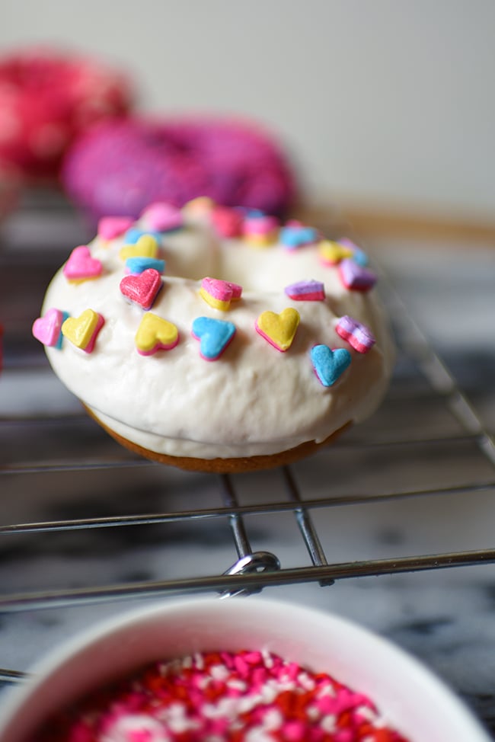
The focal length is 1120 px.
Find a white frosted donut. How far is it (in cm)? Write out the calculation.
Position in the image: (216, 337)
Endpoints: (43, 312), (390, 358)
Size in pixels = √((390 − 43)² + (358 − 312)²) = 350 px
True size ≈ 7.4 cm
Depth = focal length × true size ÷ size in pixels = 1120 × 7.4 ÷ 350 = 23.7 cm
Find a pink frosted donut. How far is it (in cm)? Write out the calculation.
Position in the image: (177, 166)
Endpoints: (65, 166), (289, 166)
Size in pixels = 289 − 65 = 224 px
True size ≈ 7.2 cm
Depth = focal length × true size ÷ size in pixels = 1120 × 7.2 ÷ 224 = 36.0 cm
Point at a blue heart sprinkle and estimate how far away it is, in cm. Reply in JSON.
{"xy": [212, 336], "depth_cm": 22.9}
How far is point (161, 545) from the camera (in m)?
0.259
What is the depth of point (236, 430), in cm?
23.0
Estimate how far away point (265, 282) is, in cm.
27.3
